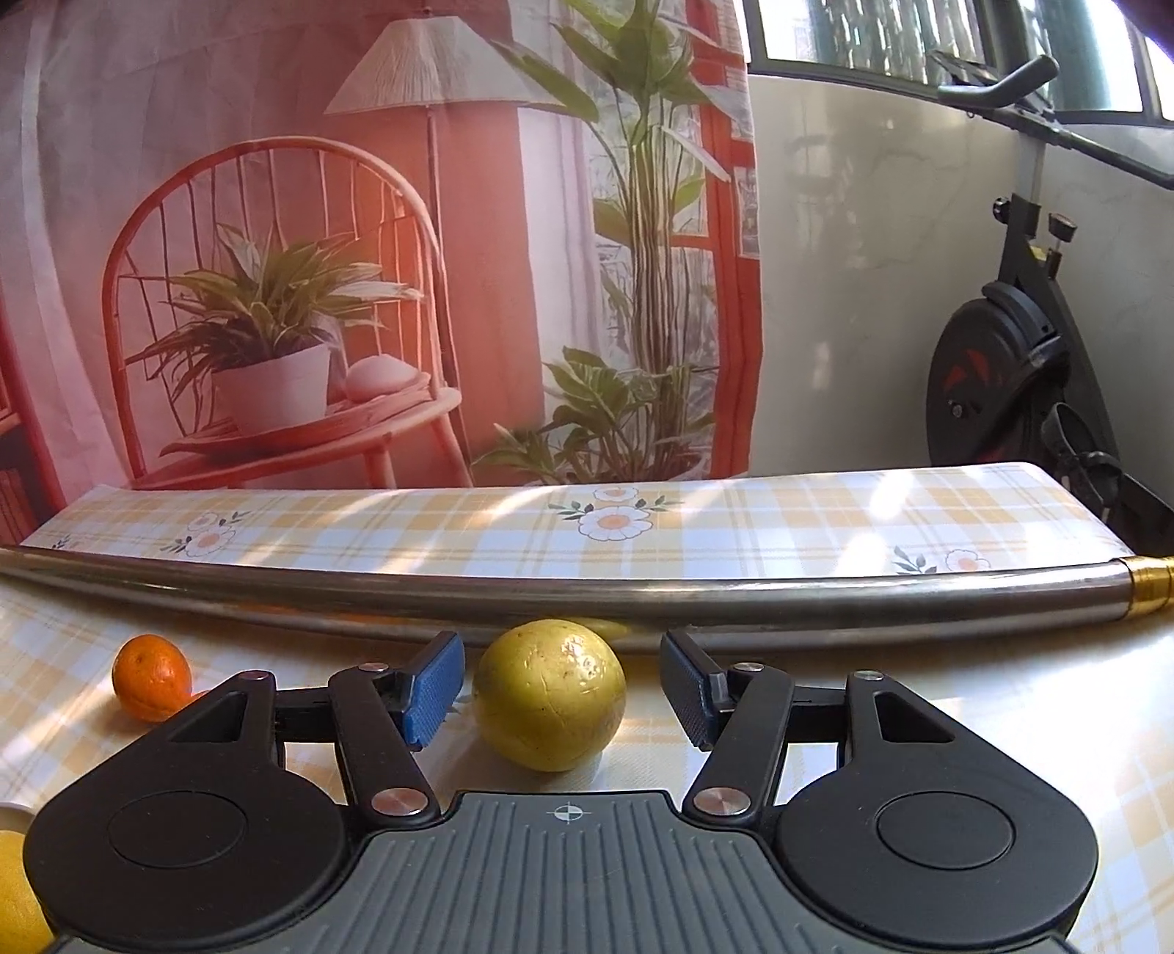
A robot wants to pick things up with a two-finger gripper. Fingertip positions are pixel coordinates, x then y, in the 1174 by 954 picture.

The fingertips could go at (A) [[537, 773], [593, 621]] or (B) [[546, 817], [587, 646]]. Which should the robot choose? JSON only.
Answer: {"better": "B", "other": "blocked"}

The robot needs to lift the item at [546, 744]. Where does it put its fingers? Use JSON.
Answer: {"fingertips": [[431, 727], [671, 689]]}

